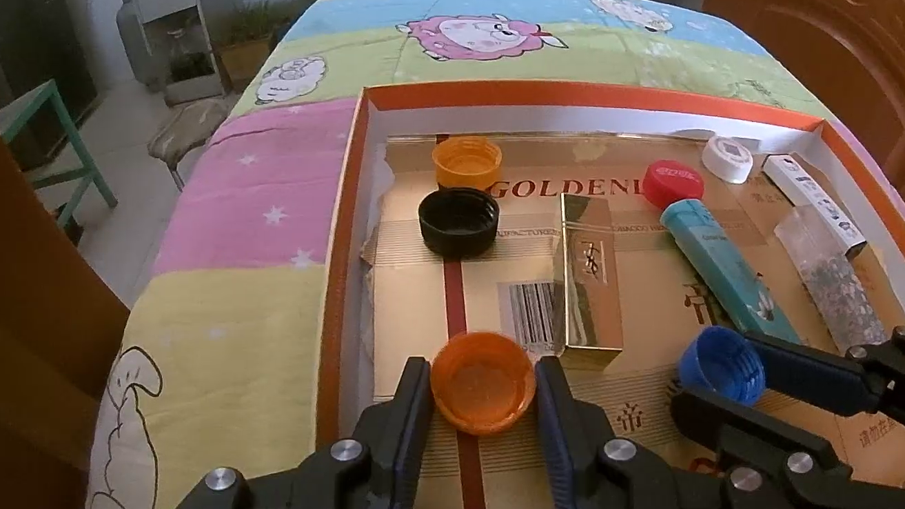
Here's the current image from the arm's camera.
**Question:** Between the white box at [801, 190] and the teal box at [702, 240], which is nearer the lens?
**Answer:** the teal box

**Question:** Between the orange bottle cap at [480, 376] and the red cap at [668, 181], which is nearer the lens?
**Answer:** the orange bottle cap

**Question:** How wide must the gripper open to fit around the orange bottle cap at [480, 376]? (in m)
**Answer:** 0.030 meters

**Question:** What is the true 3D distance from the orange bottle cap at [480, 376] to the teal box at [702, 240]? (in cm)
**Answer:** 10.3 centimeters

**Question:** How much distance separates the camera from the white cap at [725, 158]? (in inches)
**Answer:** 7.9 inches

